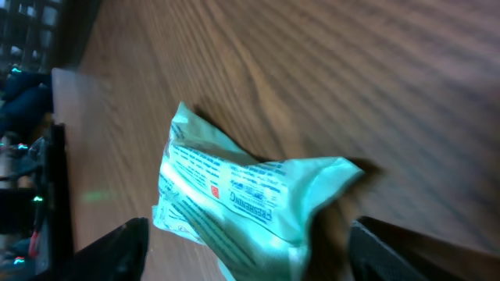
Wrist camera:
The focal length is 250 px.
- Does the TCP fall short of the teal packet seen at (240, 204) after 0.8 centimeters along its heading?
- yep
